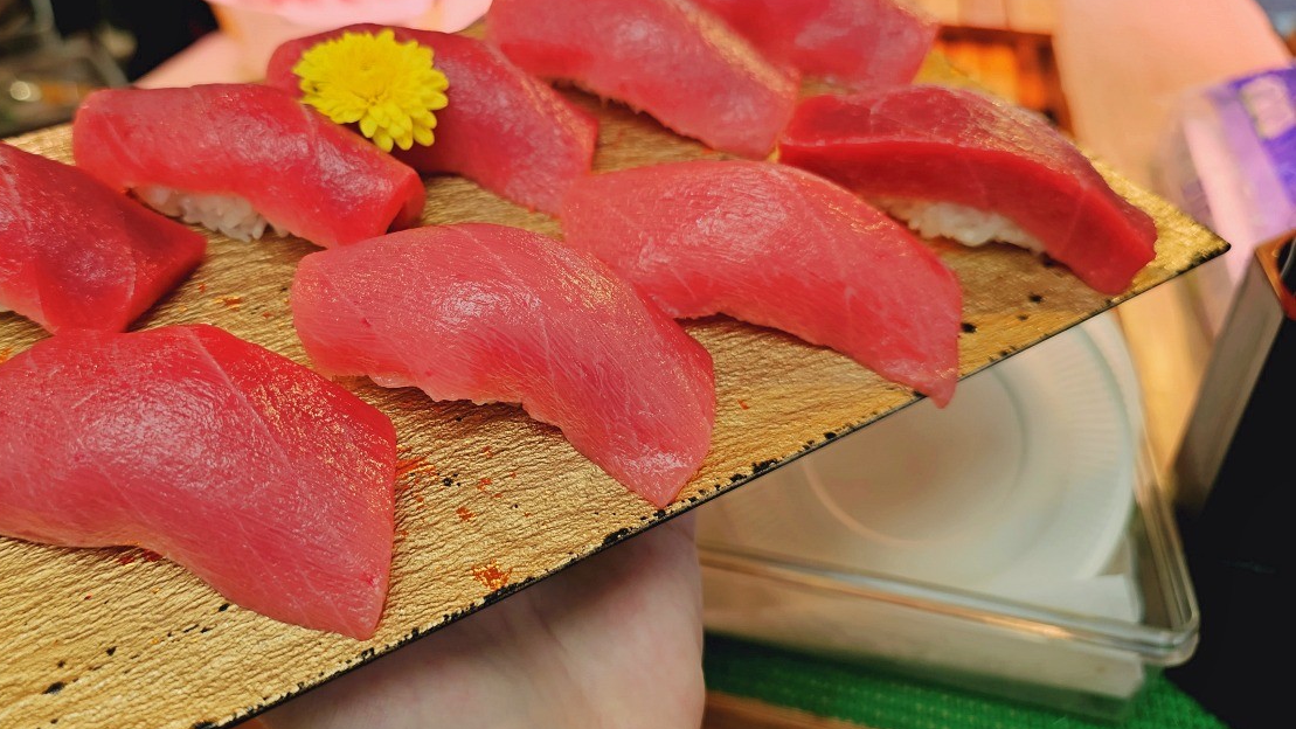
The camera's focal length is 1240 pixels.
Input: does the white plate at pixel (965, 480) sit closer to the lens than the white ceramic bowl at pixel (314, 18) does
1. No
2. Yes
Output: 2
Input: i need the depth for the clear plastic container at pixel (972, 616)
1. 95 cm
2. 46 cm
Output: 2
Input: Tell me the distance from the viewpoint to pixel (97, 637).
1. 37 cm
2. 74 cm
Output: 1
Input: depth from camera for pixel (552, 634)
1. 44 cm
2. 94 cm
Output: 1
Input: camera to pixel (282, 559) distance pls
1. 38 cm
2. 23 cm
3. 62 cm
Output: 1
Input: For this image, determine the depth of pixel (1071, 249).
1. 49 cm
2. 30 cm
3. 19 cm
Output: 1
